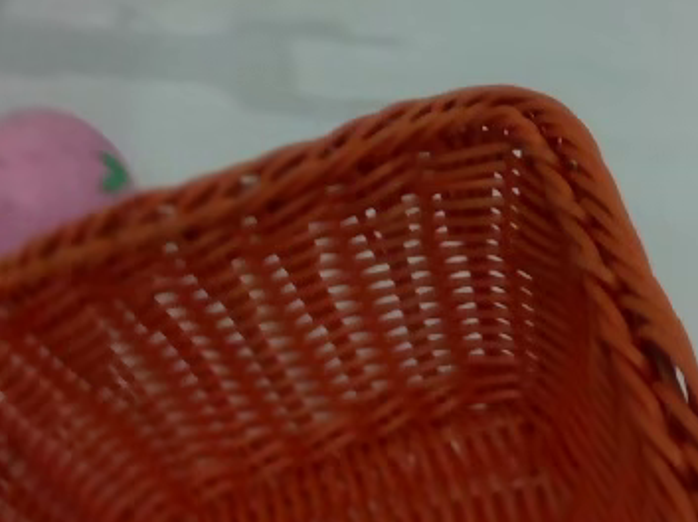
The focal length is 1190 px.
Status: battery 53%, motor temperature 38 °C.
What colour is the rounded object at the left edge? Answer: It is pink with a small green patch.
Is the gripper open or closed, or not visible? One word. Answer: Unseen
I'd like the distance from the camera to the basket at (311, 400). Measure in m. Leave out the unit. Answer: 0.394
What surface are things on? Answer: They are on a pale, whitish surface with faint grey streaks.
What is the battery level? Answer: 53%
